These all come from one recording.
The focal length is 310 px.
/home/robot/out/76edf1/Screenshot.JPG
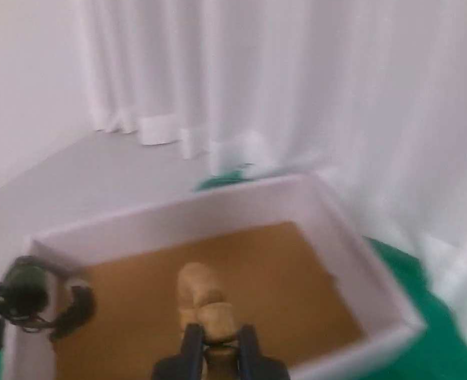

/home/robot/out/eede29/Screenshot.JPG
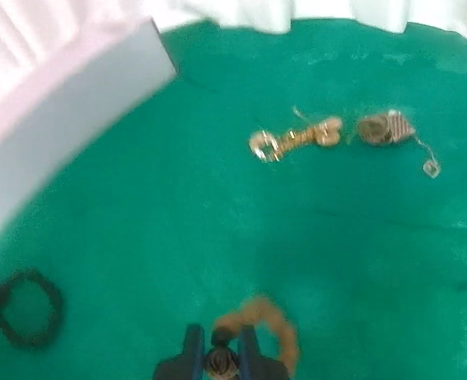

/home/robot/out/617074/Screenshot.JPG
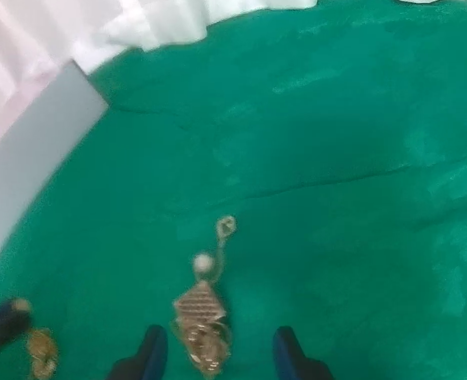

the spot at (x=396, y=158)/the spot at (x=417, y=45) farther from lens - the spot at (x=417, y=45)
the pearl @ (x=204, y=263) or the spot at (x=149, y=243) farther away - the spot at (x=149, y=243)
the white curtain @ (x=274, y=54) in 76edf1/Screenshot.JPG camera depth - 51 centimeters
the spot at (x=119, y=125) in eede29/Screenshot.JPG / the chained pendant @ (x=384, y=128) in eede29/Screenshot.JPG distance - 31 centimeters
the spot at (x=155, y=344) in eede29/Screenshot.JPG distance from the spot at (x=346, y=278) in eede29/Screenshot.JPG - 13 centimeters
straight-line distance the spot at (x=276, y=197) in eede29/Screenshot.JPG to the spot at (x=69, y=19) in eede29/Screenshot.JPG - 71 centimeters
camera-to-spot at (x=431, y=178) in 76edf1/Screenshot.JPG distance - 40 centimeters
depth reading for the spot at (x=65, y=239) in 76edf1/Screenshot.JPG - 43 centimeters
